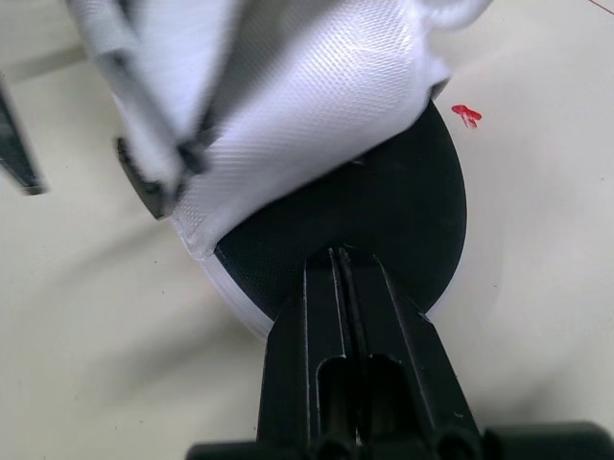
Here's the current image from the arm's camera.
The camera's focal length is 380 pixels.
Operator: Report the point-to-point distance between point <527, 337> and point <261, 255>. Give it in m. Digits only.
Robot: 0.085
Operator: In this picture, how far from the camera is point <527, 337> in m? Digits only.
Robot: 0.114
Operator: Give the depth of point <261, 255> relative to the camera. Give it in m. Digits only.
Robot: 0.098
